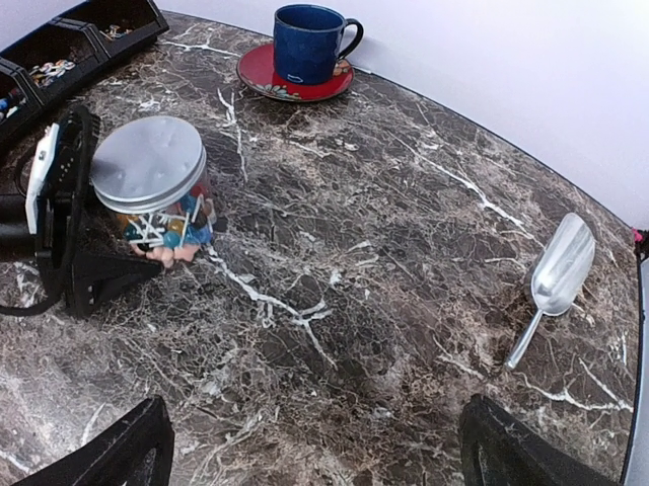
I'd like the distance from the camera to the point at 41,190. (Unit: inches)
Around 7.2 inches.
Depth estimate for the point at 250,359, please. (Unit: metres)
About 0.253 metres from the camera.
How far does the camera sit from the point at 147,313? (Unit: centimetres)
Approximately 26.0 centimetres.
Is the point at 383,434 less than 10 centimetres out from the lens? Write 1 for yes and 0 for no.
0
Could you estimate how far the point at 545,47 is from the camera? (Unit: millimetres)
Maybe 328 millimetres.
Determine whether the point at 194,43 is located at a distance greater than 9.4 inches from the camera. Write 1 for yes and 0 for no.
1
